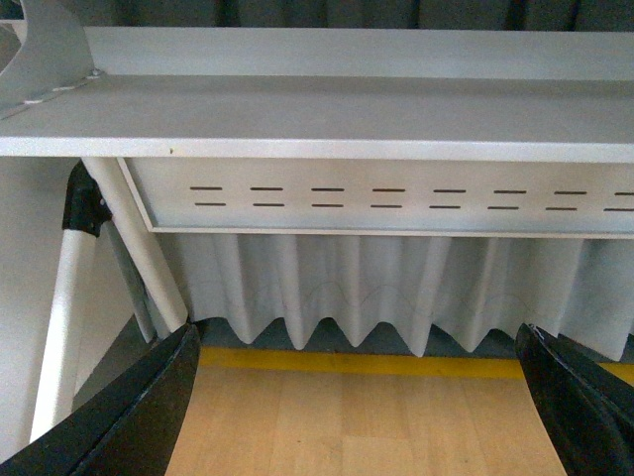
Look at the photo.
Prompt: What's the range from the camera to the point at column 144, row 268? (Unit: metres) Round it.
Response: Its depth is about 0.63 m.

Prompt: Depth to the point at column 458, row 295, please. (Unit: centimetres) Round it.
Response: 78 cm.

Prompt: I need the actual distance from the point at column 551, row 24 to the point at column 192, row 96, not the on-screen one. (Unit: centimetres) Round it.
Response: 48 cm or so.

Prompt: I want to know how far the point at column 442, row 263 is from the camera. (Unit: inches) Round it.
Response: Its depth is about 27 in.

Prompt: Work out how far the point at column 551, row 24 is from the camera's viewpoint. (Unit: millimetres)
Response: Depth: 516 mm.

